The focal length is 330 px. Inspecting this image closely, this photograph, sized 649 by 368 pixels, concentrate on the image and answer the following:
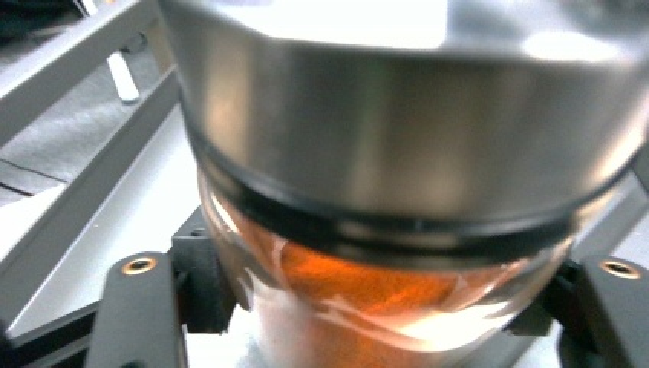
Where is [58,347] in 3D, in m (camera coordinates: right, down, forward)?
(-0.052, 0.032, 0.065)

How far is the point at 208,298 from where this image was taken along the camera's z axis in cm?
7.6

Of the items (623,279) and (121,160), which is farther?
(121,160)

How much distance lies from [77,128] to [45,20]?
0.707m

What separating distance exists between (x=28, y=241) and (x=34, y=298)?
2.3cm

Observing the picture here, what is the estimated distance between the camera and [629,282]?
2.49 inches

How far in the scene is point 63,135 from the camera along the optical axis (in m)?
1.437

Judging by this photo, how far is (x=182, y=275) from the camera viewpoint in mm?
74

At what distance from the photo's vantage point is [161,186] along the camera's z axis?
0.176 m

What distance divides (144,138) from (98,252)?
0.072 meters

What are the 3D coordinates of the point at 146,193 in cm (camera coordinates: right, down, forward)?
(-9.2, 0.5, 17.1)

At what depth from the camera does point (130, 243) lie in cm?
15.2

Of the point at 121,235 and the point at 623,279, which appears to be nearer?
the point at 623,279

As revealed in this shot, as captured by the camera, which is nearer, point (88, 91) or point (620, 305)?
point (620, 305)

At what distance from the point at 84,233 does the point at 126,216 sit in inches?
0.72

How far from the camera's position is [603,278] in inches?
2.52

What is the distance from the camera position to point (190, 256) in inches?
2.94
